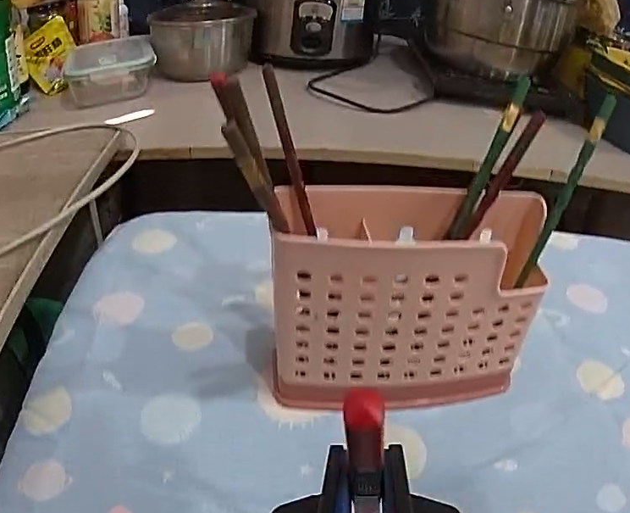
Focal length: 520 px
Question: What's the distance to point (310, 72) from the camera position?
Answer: about 882 millimetres

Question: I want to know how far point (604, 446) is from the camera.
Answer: about 333 millimetres

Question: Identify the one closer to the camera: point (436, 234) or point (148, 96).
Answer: point (436, 234)

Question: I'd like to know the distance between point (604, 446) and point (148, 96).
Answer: about 766 millimetres

